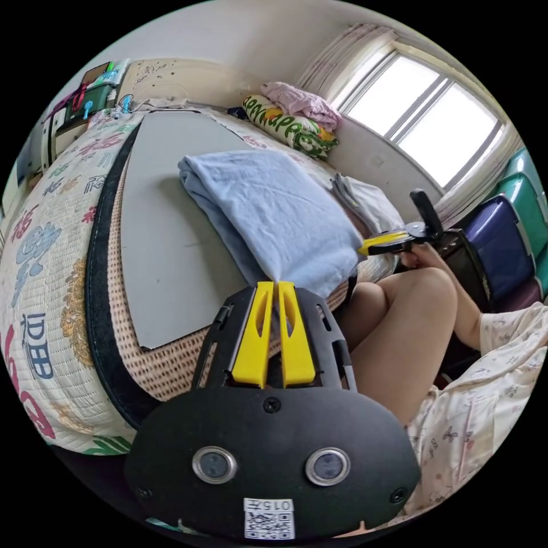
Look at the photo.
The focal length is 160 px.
Answer this for the image: the point at x=206, y=201 closer to the camera than the point at x=227, y=279? Answer yes or no.
No.
In this photo, does the point at x=351, y=213 lie less than 30 cm from the point the shot was taken from? Answer yes or no.
No.
ok so the point at x=299, y=176 and the point at x=169, y=391, which one is further away from the camera in this shot
point at x=299, y=176
Is the point at x=298, y=136 more in the foreground than the point at x=222, y=183? Answer yes or no.
No.
